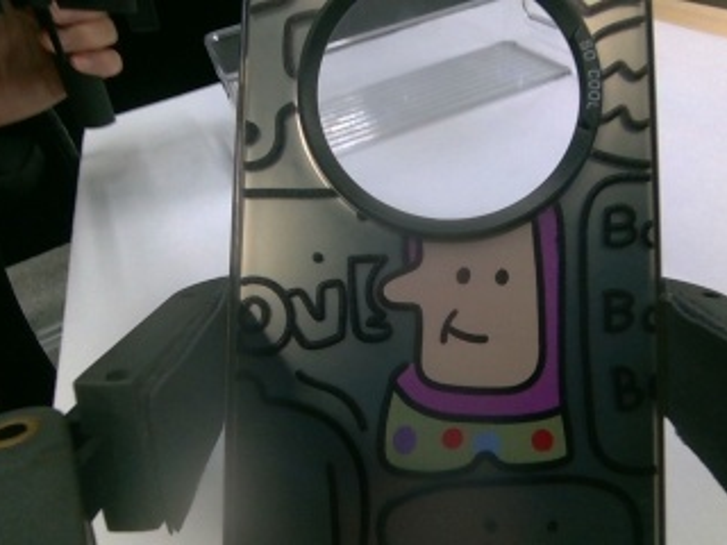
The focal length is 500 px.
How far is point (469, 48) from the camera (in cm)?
44.7
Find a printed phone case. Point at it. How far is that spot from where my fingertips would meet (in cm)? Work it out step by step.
Where the fingertips would meet: at (433, 300), depth ≈ 11.2 cm
Printed phone case: at (444, 414), depth ≈ 7.4 cm
Ahead = object depth - fingertip depth = 7.4 - 11.2 = -3.8 cm
Right of the fingertips ≈ -0.1 cm
Down from the fingertips ≈ 1.5 cm
Distance = √(ahead² + right² + down²) = √((-3.8)² + (-0.1)² + 1.5²) = 4.1 cm
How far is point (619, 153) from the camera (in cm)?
7.7
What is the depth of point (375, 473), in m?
0.074
